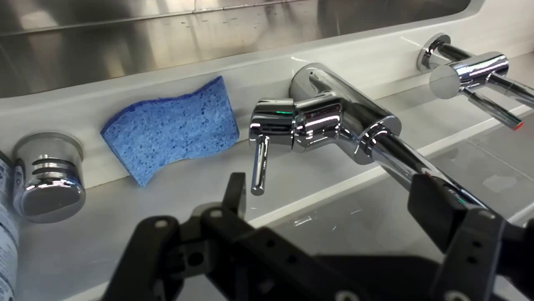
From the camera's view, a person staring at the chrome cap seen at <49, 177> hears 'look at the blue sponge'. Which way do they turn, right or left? right
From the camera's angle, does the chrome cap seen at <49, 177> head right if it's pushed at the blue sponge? yes
